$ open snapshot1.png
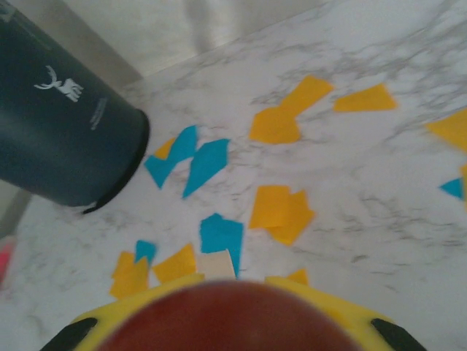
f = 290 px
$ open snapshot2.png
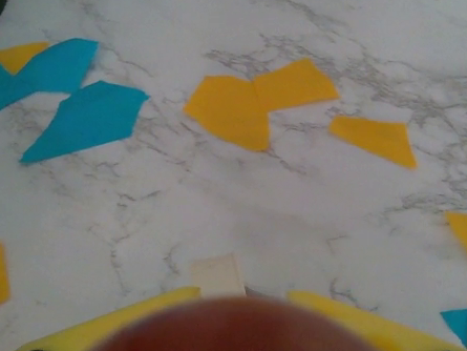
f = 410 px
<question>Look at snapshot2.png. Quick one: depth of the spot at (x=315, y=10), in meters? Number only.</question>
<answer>0.384</answer>
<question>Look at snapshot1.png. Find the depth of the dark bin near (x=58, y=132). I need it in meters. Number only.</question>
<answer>0.392</answer>
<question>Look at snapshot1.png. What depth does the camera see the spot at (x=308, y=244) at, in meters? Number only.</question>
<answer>0.283</answer>
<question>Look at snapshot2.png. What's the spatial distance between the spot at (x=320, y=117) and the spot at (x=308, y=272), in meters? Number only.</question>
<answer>0.122</answer>
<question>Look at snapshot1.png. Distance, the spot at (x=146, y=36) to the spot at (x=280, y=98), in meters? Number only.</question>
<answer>0.315</answer>
